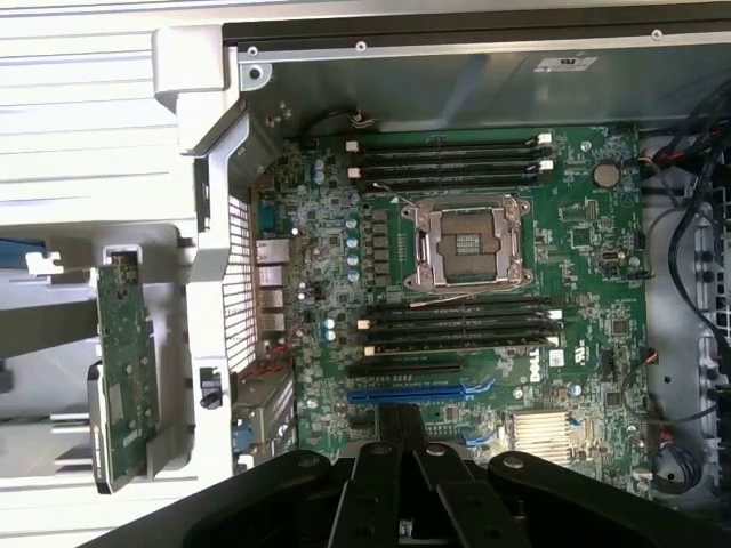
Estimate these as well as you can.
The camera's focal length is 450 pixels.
(1) Estimate how far the spot at column 492, row 333 lies from the spot at column 511, row 187 in the physical scene. Tell me briefly.
Solution: I get 116 mm.
(2) At what distance from the camera does the spot at column 492, row 333 appear? Tell me briefly.
Solution: Approximately 354 mm.
(3) How far is the spot at column 649, row 56 from me, looking through this camera? Tell me briefly.
Solution: Approximately 224 mm.
(4) how far away is the spot at column 179, row 167 from the camera in this shot
Tell me briefly.
Solution: That's 223 mm.
